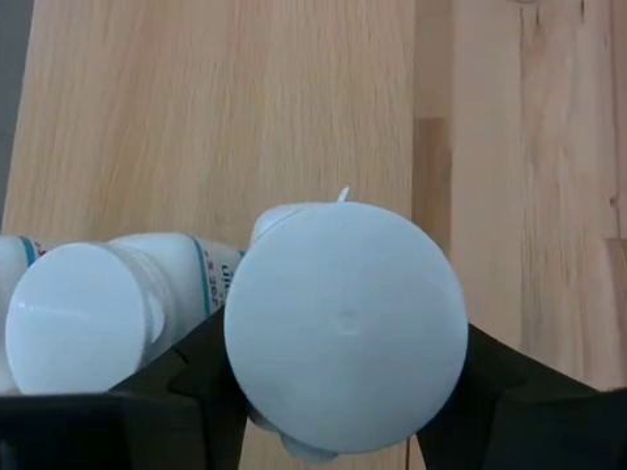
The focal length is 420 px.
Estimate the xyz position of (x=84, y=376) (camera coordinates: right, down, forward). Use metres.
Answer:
(-0.052, 0.032, 0.091)

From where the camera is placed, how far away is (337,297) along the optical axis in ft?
0.226

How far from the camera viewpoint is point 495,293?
292 millimetres

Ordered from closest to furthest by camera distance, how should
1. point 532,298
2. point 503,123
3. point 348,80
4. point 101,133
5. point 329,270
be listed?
point 329,270 → point 348,80 → point 101,133 → point 532,298 → point 503,123

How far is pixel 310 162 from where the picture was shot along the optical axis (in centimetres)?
17.6

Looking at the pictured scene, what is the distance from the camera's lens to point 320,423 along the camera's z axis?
67 mm

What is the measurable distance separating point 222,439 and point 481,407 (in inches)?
1.75

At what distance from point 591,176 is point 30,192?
33.8 centimetres

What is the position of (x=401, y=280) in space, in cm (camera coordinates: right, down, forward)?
(1.4, 0.7, 7.0)

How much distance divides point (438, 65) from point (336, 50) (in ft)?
0.564

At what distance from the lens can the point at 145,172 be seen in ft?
0.629

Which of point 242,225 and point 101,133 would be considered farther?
point 101,133

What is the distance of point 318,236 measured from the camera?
0.071 metres

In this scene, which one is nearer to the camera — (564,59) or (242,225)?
(242,225)

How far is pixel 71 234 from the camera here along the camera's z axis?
0.641ft

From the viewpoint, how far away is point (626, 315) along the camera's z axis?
0.275 m

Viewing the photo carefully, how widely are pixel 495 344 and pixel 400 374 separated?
21 mm

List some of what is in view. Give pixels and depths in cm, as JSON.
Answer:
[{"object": "bright white bottle", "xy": [345, 325], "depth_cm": 6.8}]
